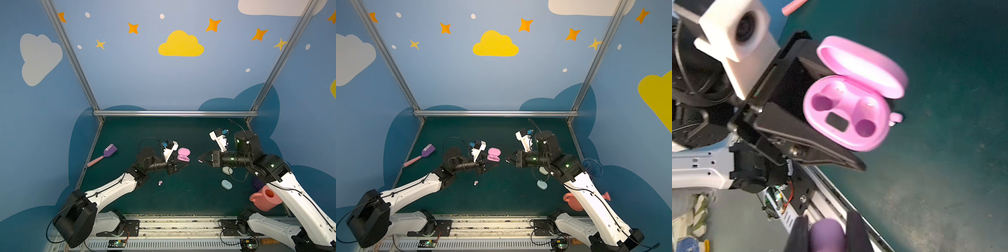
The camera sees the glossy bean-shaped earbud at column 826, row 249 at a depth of 8 cm.
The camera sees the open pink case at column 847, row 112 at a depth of 15 cm.
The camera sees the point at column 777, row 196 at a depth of 60 cm.
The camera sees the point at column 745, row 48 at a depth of 14 cm.
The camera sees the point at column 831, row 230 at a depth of 9 cm.
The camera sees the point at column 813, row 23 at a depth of 63 cm.
